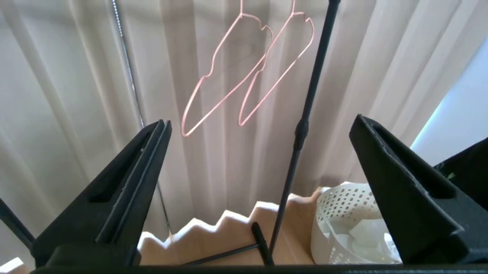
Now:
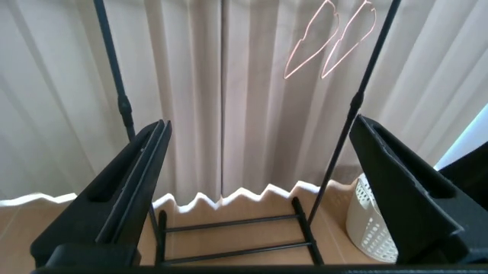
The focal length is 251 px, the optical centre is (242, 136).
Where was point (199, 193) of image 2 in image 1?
[146, 232]
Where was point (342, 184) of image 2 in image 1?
[304, 197]
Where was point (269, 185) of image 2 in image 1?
[226, 211]
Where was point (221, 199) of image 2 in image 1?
[170, 235]
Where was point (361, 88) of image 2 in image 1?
[304, 115]
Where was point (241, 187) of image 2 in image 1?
[194, 217]
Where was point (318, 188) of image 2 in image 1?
[277, 207]
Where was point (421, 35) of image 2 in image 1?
[366, 42]
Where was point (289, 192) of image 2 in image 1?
[248, 216]
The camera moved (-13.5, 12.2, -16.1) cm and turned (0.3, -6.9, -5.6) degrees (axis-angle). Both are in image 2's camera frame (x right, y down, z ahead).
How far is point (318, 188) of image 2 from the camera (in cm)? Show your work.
Same point in image 1: (277, 207)
Lens distortion: small
With the camera's turn undone = (277, 207) rotated by (-0.3, 6.9, 5.6) degrees = (301, 215)
Disparity in y = 215 - 188 = 27 px
Pixels from centre = 215 - 136 = 79 px
Depth = (focal length × move down - pixels from centre × move ahead) / disparity = (251 × 12.2 - 79 × (-16.1)) / 27 = (3062.2 - (-1271.9)) / 27 = 4334.1 / 27 = 160.5 cm
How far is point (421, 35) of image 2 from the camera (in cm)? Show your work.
Same point in image 1: (366, 42)
Lens distortion: small
With the camera's turn undone = (366, 42) rotated by (-0.3, 6.9, 5.6) degrees = (415, 52)
Disparity in y = 52 - 35 = 17 px
Pixels from centre = 52 - 136 = -84 px
Depth = (focal length × move down - pixels from centre × move ahead) / disparity = (251 × 12.2 - (-84) × (-16.1)) / 17 = (3062.2 - 1352.4) / 17 = 1709.8 / 17 = 100.6 cm
